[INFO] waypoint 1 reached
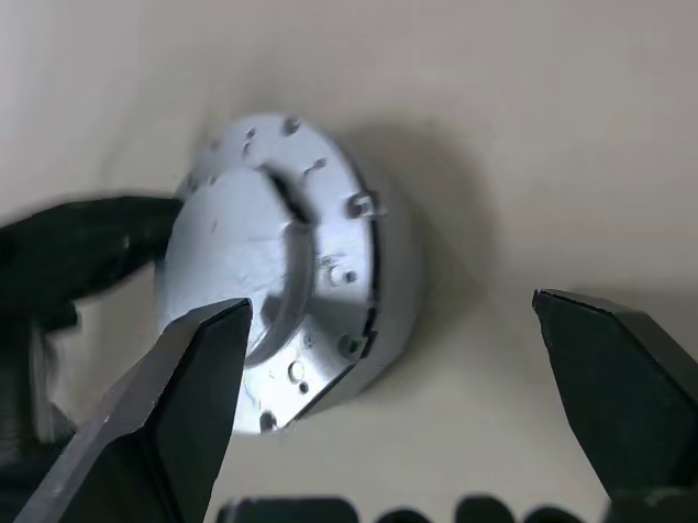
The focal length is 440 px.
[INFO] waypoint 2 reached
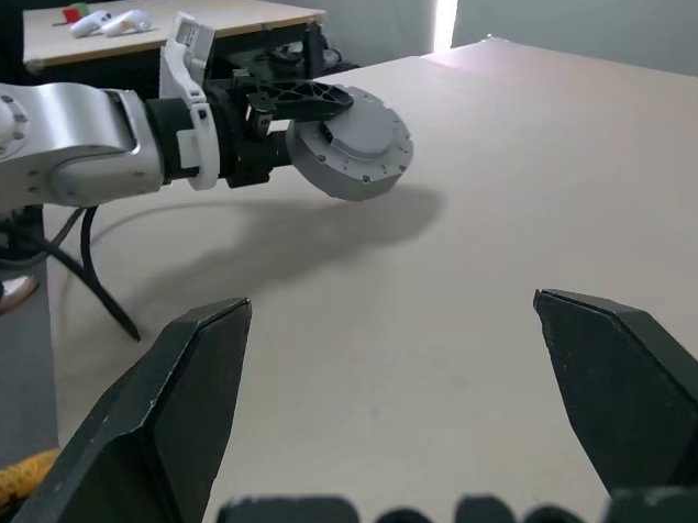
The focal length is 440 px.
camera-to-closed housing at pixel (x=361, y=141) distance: 29 centimetres.
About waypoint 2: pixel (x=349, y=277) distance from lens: 28 centimetres.
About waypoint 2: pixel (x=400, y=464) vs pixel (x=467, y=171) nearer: Pixel (x=400, y=464).
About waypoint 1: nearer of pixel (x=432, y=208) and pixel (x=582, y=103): Pixel (x=582, y=103).
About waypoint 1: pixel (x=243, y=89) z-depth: 18 centimetres.
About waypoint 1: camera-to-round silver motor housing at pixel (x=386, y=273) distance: 11 centimetres.
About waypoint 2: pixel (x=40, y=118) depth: 21 centimetres.
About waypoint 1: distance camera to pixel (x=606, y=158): 11 centimetres.
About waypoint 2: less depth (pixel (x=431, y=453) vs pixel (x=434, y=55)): Pixel (x=431, y=453).
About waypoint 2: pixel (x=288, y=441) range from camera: 19 centimetres.
